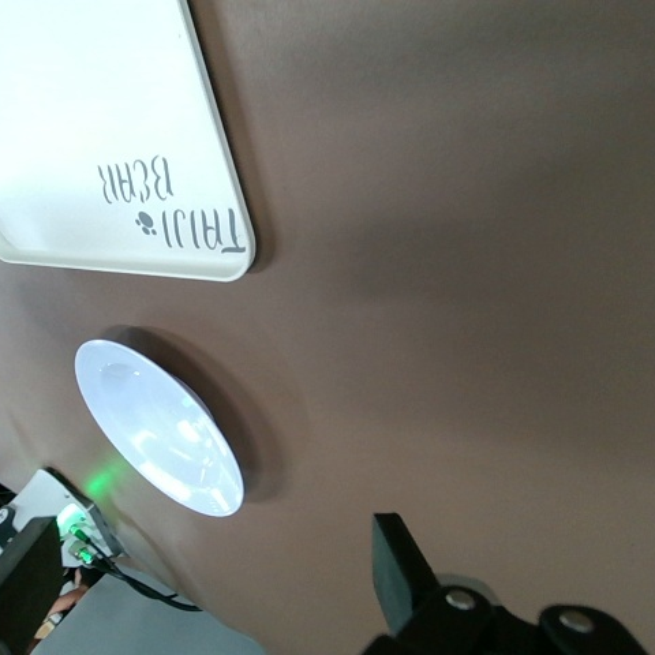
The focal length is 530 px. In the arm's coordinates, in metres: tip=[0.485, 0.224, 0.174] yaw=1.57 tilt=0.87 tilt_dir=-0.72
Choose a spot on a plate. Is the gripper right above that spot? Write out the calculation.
Plate: pixel (148, 412)
Going straight down, the gripper lands at: (439, 265)
Error right in the image ~ -0.247 m
Error up in the image ~ -0.282 m
Image right, in the arm's axes = (cos(yaw), sin(yaw)) = (cos(1.57), sin(1.57)) = (0.001, 1.000)
Image up, in the arm's axes = (-sin(yaw), cos(yaw)) = (-1.000, 0.001)
Move = error right * image right + error up * image up = -0.247 * (0.001, 1.000) + (-0.282) * (-1.000, 0.001) = (0.282, -0.247) m
Target = tip + move = (0.485, 0.224) + (0.282, -0.247) = (0.767, -0.023) m
Length of the move = sqrt(0.282**2 + (-0.247)**2) = 0.375 m
Lined up (within 0.02 m)? 0.375 >= 0.02, so no
